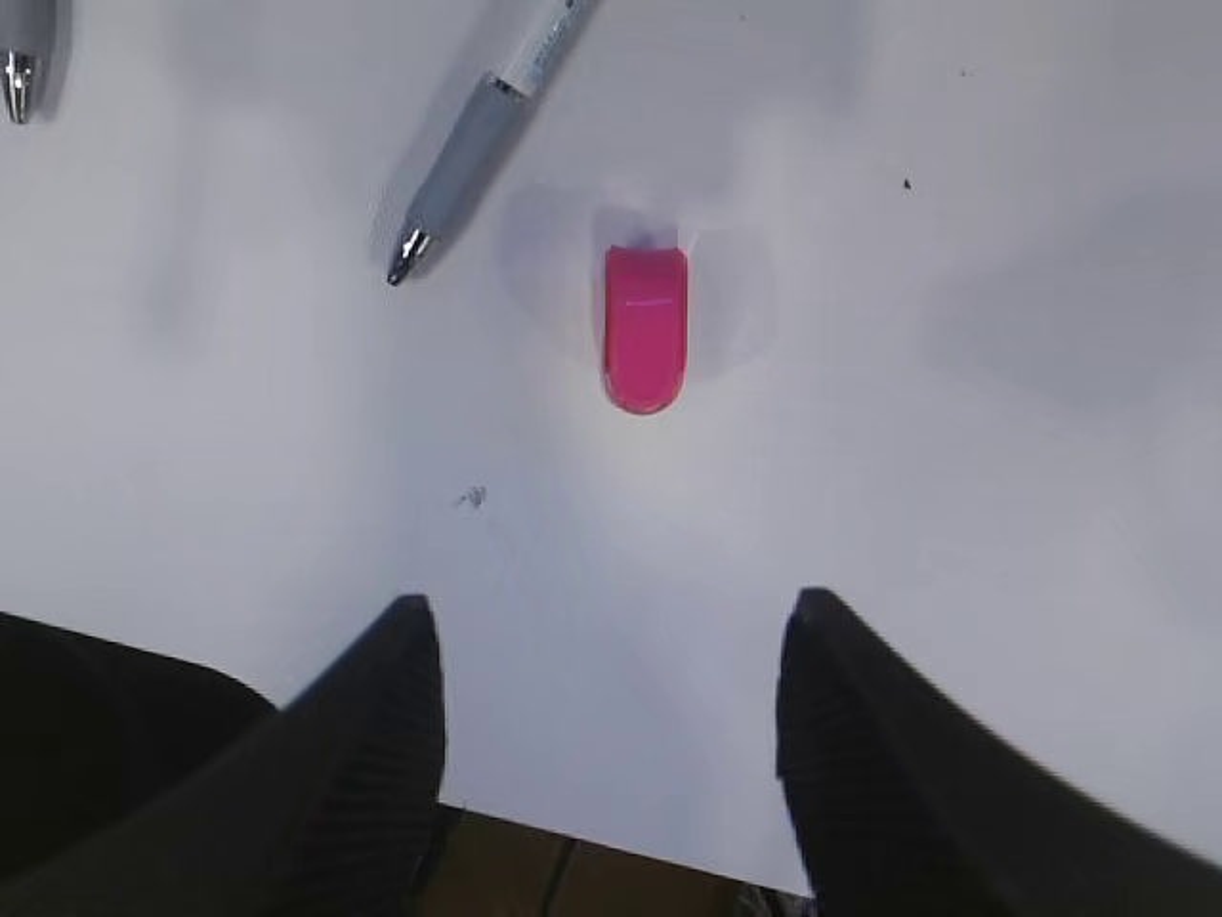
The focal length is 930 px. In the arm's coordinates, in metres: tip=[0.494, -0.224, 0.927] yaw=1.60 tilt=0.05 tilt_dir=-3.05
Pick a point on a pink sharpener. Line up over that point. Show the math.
Pink sharpener: at (646, 281)
Where the gripper would land: (598, 372)
Gap right in the image ≈ 0.011 m
Gap up in the image ≈ 0.020 m
Image right, in the arm's axes = (cos(yaw), sin(yaw)) = (cos(1.60), sin(1.60)) = (-0.029, 1.000)
Image up, in the arm's axes = (-sin(yaw), cos(yaw)) = (-1.000, -0.029)
Move = gap right × image right + gap up × image up = 0.011 × (-0.029, 1.000) + 0.020 × (-1.000, -0.029) = (-0.020, 0.010) m
New position = tip + move = (0.494, -0.224) + (-0.020, 0.010) = (0.474, -0.214) m
Distance to move = √((-0.020)² + 0.010²) = 0.022 m
Already lined up (within 0.02 m)? 0.022 ≥ 0.02, so no
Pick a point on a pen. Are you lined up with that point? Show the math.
Pen: at (499, 106)
Where the gripper would land: (598, 372)
Gap right in the image ≈ -0.023 m
Gap up in the image ≈ 0.056 m
Image right, in the arm's axes = (cos(yaw), sin(yaw)) = (cos(1.60), sin(1.60)) = (-0.029, 1.000)
Image up, in the arm's axes = (-sin(yaw), cos(yaw)) = (-1.000, -0.029)
Move = gap right × image right + gap up × image up = -0.023 × (-0.029, 1.000) + 0.056 × (-1.000, -0.029) = (-0.055, -0.025) m
New position = tip + move = (0.494, -0.224) + (-0.055, -0.025) = (0.439, -0.249) m
Distance to move = √((-0.055)² + (-0.025)²) = 0.060 m
Lined up (within 0.02 m)? 0.060 ≥ 0.02, so no
